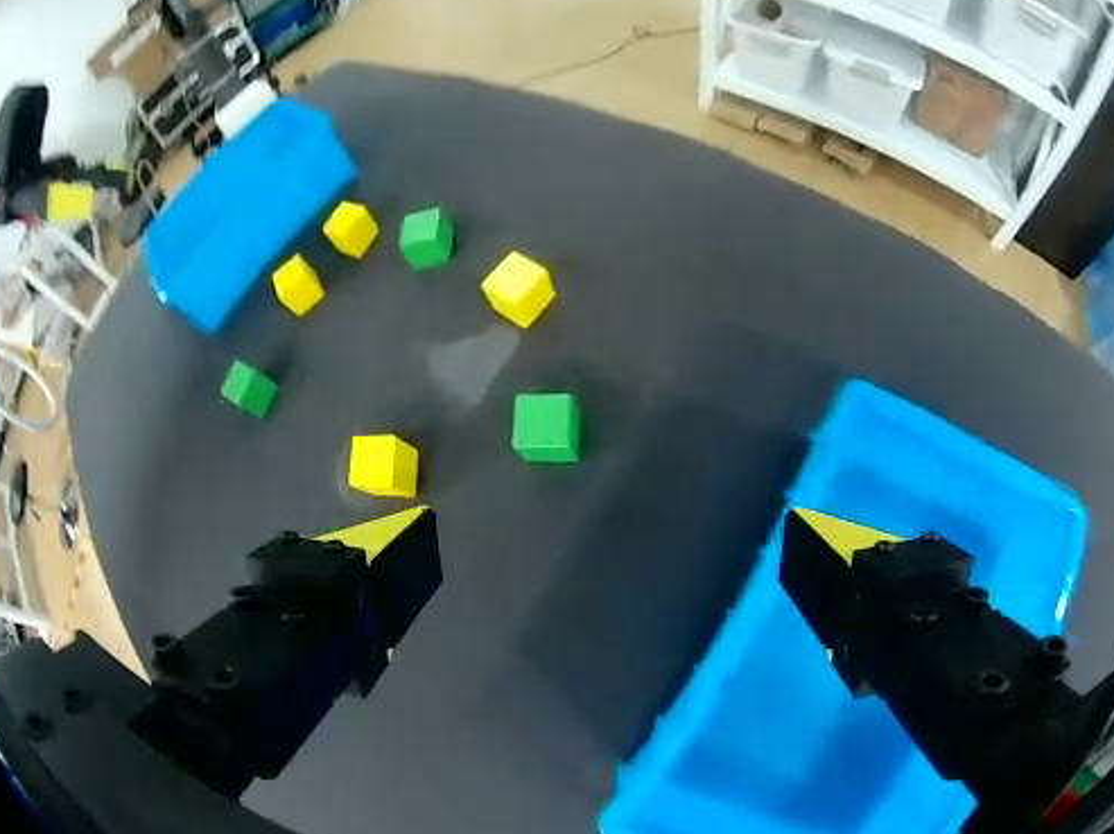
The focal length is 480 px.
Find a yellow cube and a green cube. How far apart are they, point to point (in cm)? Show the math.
Yellow cube: at (380, 464), depth ~ 22.9 cm
Green cube: at (545, 426), depth ~ 23.5 cm
Offset across the image ~ 9.6 cm
Depth offset = 23.5 - 22.9 = 0.6 cm
Straight-line distance = sqrt(offset across the image**2 + depth offset**2) = sqrt(9.6**2 + 0.6**2) = 9.6 cm
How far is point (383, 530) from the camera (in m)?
0.09
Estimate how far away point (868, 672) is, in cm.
6.2
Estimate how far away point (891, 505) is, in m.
0.22
